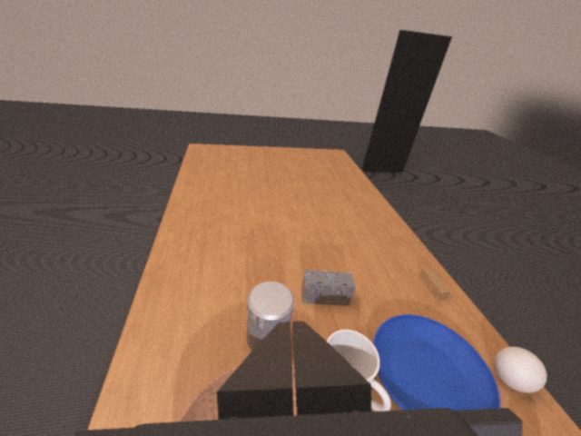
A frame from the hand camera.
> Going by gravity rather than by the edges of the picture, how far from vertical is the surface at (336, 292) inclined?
0 degrees
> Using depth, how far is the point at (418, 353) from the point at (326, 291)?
0.195 m
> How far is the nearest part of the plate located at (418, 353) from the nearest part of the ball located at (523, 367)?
0.015 m
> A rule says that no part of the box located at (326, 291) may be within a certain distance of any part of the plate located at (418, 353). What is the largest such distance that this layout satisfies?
0.073 m
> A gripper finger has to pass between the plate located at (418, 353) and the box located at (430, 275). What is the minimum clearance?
0.085 m
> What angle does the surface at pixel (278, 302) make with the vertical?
90 degrees
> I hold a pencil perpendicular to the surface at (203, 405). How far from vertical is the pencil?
70 degrees
